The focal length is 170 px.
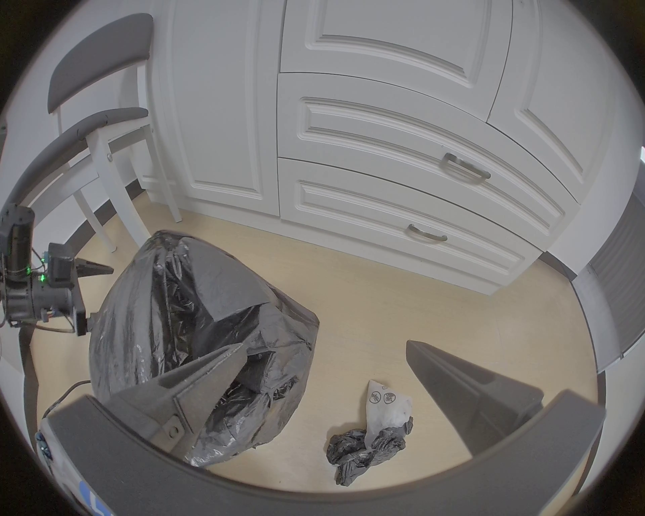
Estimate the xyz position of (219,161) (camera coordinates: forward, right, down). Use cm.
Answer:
(40.3, -28.5, -26.9)

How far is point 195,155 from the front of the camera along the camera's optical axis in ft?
1.310

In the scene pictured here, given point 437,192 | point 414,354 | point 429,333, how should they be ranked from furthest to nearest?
point 429,333, point 437,192, point 414,354

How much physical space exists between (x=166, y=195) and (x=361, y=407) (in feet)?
2.773

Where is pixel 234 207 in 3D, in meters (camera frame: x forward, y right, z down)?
(0.526, -0.290, -0.166)

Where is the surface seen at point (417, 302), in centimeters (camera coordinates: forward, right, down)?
(45.7, 27.3, 12.8)

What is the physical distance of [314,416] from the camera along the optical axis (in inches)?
10.35

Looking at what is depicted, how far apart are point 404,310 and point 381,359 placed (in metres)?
0.153

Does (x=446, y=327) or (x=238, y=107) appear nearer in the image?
(x=238, y=107)

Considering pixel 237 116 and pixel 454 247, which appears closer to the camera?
pixel 237 116

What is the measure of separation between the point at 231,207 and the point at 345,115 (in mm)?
443

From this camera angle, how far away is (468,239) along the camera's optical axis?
0.370m

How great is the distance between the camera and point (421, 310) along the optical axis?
1.441 ft

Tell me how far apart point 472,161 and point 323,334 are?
1.584 feet

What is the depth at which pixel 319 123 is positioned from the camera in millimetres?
289

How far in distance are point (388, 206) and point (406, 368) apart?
38.0cm

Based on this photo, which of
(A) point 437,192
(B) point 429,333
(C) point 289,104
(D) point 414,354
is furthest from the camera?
(B) point 429,333

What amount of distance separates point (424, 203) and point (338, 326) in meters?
0.345

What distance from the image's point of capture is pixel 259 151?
36.2cm

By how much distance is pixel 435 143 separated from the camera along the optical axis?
0.830 ft

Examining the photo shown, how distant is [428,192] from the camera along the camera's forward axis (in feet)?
1.068

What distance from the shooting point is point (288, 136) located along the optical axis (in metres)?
0.323
